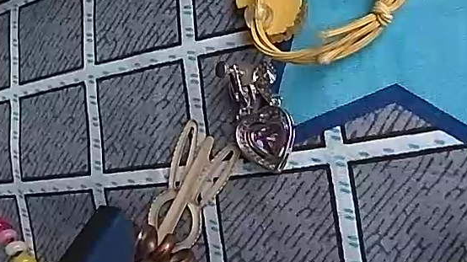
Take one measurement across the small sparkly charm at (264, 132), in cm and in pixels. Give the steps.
Actual size ≈ 2.9 cm
Endpoints: (251, 73), (273, 171)
Size in pixels = √((273 - 251)² + (171 - 73)²) = 100 px
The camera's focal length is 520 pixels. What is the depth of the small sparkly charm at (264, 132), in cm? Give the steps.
Depth = focal length · actual size / size in pixels = 520 · 2.9 / 100 = 15.1 cm
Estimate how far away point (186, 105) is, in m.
0.162
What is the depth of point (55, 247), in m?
0.171
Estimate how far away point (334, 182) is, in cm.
14.6
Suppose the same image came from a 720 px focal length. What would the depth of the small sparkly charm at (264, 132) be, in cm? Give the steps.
Depth = focal length · actual size / size in pixels = 720 · 2.9 / 100 = 20.9 cm
